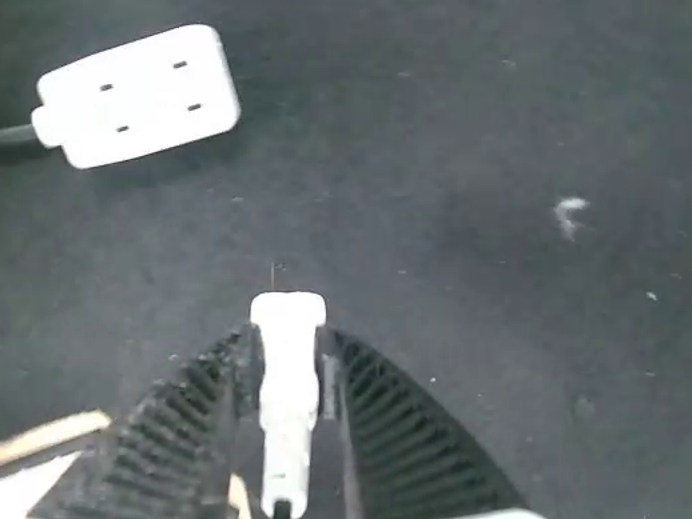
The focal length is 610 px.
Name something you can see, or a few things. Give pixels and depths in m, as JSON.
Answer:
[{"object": "two-prong plug", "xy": [286, 355], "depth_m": 0.128}, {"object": "black desk", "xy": [543, 114], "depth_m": 0.195}]

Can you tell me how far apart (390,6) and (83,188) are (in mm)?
111

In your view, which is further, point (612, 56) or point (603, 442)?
point (603, 442)

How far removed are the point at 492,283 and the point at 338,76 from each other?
0.288 feet

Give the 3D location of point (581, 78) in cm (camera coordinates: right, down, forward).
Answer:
(7.3, -5.6, 19.2)

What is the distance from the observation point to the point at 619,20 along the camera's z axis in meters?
0.19

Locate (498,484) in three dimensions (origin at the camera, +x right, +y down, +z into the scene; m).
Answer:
(0.022, 0.032, 0.087)

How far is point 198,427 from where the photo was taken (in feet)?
0.32

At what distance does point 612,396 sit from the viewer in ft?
0.76

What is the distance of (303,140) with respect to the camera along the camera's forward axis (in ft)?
0.63

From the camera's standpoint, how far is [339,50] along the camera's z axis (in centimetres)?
18.4

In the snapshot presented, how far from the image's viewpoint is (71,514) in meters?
0.08

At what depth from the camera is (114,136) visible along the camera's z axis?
0.564 ft

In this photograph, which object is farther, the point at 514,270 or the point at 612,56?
the point at 514,270

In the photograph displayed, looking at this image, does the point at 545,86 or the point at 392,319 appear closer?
the point at 545,86

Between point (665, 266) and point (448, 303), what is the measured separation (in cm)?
7.6

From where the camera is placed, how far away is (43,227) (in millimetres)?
195

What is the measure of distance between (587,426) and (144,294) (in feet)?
0.56
